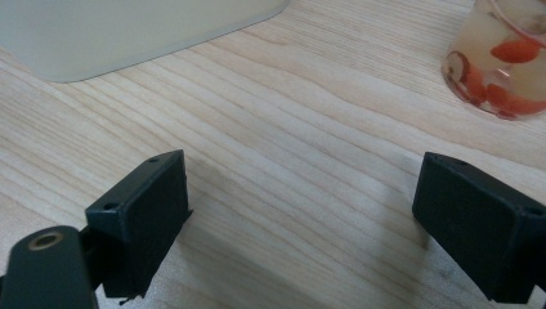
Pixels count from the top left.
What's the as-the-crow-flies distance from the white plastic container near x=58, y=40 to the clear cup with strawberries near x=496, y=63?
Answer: roughly 17.1 centimeters
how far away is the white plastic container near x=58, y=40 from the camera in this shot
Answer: roughly 11.3 centimeters
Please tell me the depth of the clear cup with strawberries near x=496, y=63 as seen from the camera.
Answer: roughly 10.4 centimeters
